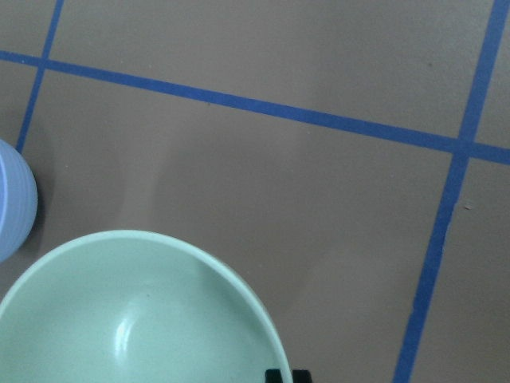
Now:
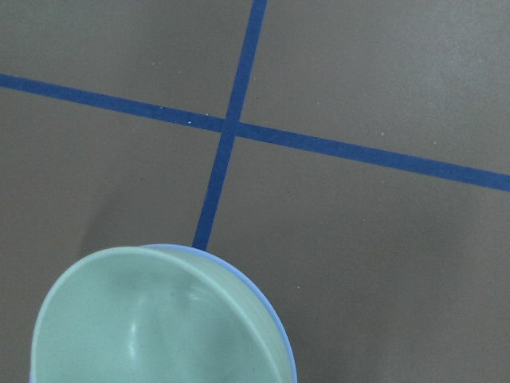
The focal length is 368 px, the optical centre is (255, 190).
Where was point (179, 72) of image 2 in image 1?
[21, 28]
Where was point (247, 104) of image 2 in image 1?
[53, 47]
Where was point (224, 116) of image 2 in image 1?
[40, 55]
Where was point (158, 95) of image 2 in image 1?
[9, 44]
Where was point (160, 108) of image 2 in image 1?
[9, 53]
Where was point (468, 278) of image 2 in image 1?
[160, 158]
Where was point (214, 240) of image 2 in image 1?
[28, 137]
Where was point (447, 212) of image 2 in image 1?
[153, 114]
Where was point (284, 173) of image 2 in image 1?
[68, 92]
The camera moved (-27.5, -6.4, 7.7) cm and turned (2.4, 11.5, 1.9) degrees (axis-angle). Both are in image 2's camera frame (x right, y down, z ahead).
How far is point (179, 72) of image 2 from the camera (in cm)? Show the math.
In image 1: (21, 28)
Lens distortion: small
With the camera's turn undone = (21, 28) rotated by (-2.4, -11.5, -1.9) degrees = (-100, 31)
Shift in x = -100 - 179 = -279 px
Pixels from centre = -100 - 255 = -355 px
Depth = (focal length * move right - pixels from centre * move ahead) / shift = (368 * (-27.5) - (-355) * 7.7) / (-279) = (-10120 - (-2733.5)) / (-279) = -7386.5 / (-279) = 26.5 cm
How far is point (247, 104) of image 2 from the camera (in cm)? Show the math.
In image 1: (53, 47)
Lens distortion: small
With the camera's turn undone = (53, 47) rotated by (-2.4, -11.5, -1.9) degrees = (-57, 54)
Shift in x = -57 - 247 = -304 px
Pixels from centre = -57 - 255 = -312 px
Depth = (focal length * move right - pixels from centre * move ahead) / shift = (368 * (-27.5) - (-312) * 7.7) / (-304) = (-10120 - (-2402.4)) / (-304) = -7717.6 / (-304) = 25.4 cm
